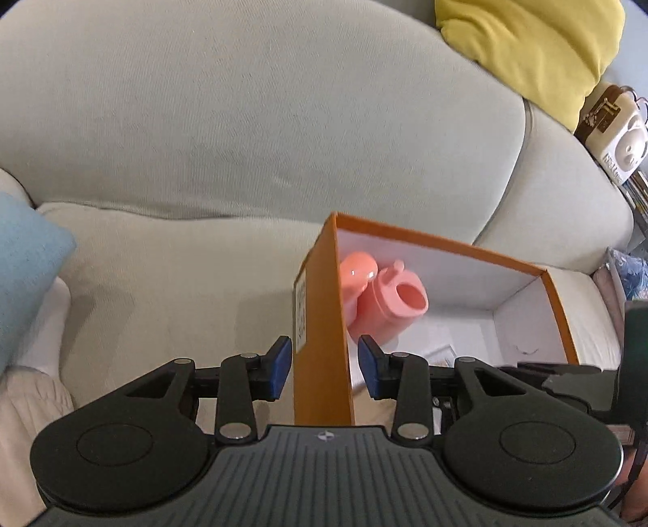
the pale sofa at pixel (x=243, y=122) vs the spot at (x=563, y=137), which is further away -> spot at (x=563, y=137)
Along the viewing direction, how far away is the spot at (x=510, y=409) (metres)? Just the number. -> 0.061
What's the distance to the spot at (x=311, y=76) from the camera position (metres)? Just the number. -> 0.266
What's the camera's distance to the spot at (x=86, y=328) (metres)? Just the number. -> 0.208
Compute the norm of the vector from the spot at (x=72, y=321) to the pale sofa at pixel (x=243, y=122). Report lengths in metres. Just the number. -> 0.257
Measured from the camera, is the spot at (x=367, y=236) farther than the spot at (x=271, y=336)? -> no
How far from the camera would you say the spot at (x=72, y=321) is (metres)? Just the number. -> 0.205
